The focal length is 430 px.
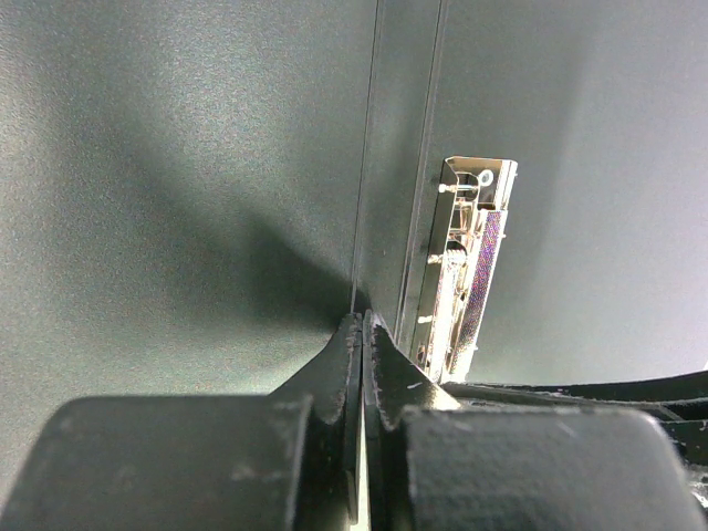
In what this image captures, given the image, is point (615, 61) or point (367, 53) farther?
point (615, 61)

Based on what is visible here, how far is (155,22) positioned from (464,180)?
0.310 feet

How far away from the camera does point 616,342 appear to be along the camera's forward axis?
221 millimetres

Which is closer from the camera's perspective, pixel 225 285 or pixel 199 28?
pixel 199 28

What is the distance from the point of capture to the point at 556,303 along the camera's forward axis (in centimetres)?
18.7

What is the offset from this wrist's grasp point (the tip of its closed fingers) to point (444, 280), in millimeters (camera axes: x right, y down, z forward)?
(28, -14, 2)

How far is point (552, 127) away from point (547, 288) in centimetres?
6.7

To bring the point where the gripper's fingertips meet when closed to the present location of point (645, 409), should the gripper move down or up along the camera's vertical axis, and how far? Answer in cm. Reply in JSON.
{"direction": "down", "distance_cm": 2.1}

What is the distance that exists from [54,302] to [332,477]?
0.091 metres

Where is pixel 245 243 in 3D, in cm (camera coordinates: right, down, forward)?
(-3.2, -0.6, 12.1)

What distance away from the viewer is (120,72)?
0.093 meters

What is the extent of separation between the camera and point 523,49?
0.132 meters

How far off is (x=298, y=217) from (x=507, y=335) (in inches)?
4.24

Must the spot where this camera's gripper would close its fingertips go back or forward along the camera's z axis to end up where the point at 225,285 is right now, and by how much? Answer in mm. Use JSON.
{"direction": "back", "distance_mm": 25}

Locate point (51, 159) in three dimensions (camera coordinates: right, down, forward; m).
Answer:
(-0.068, -0.023, 0.094)

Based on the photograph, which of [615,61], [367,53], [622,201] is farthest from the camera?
[622,201]

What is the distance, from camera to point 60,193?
9.7cm

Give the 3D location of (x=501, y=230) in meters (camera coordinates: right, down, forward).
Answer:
(0.050, -0.013, 0.153)

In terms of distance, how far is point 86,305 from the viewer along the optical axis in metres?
0.111

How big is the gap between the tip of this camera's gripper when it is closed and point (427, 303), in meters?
0.025

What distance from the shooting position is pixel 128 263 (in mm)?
110

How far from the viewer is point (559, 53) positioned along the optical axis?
138 millimetres

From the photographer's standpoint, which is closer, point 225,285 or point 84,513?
point 84,513

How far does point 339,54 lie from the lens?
0.363 ft

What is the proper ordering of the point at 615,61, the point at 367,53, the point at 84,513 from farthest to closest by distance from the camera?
1. the point at 615,61
2. the point at 367,53
3. the point at 84,513

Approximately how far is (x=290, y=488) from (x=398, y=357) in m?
0.070
